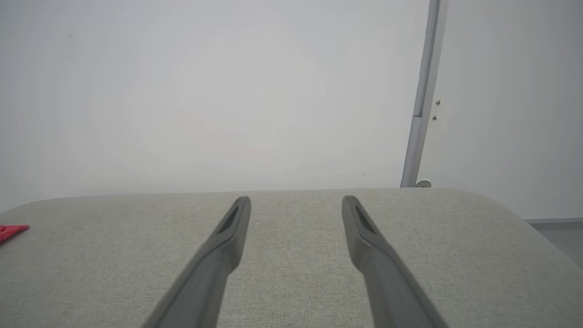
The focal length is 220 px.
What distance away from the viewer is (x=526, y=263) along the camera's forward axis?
0.259 m

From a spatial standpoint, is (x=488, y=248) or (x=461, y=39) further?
(x=461, y=39)

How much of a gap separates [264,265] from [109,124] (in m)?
0.588

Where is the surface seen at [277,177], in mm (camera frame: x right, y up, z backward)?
(-36, -40, -623)

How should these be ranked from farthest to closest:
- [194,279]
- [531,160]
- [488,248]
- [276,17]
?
[531,160] → [276,17] → [488,248] → [194,279]

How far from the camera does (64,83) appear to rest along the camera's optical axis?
544 millimetres

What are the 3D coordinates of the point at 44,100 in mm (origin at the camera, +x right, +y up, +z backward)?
(-651, 165, -566)

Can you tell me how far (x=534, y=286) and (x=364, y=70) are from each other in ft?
1.466

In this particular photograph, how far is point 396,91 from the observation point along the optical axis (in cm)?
51.4

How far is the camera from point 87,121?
0.584 meters

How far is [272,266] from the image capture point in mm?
275

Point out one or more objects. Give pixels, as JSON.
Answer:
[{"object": "garment", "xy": [11, 232]}]

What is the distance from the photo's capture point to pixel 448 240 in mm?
299

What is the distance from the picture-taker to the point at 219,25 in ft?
1.575

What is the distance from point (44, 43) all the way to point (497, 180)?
125.3 cm

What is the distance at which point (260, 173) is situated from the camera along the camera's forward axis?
62.1 cm

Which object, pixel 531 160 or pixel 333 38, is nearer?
pixel 333 38

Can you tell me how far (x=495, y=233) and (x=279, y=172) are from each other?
0.450 m
